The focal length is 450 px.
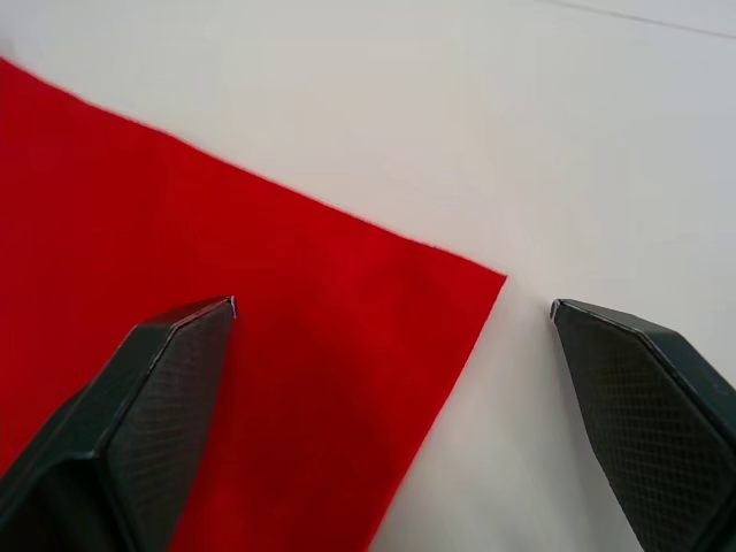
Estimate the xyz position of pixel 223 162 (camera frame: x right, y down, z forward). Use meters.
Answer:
(-0.043, -0.033, 0.133)

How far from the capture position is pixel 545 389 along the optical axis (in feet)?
0.314

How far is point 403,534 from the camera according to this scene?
8.6 cm

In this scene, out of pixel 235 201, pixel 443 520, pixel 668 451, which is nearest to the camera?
pixel 668 451

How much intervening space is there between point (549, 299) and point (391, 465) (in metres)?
0.051

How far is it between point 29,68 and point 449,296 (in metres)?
0.182

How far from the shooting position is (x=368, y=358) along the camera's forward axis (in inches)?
3.95

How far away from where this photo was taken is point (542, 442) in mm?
91

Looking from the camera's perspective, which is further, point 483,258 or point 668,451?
point 483,258

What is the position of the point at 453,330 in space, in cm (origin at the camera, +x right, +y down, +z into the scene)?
(2.0, 1.3, 10.4)

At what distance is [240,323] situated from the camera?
0.104 meters

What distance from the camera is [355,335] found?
4.05 inches

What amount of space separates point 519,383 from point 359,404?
3.4cm

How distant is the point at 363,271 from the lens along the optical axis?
11.2cm

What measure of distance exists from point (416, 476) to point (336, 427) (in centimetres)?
1.9

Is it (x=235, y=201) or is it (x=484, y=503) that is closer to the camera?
(x=484, y=503)

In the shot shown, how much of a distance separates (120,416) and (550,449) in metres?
0.079

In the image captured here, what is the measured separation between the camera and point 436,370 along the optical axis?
10.1cm

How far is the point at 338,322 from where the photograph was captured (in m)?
0.104

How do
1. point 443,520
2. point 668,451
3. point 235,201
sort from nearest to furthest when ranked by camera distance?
1. point 668,451
2. point 443,520
3. point 235,201

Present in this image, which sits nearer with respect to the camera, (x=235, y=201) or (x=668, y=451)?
(x=668, y=451)

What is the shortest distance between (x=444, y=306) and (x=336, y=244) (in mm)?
32

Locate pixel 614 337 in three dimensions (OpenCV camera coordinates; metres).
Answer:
(0.041, 0.011, 0.075)
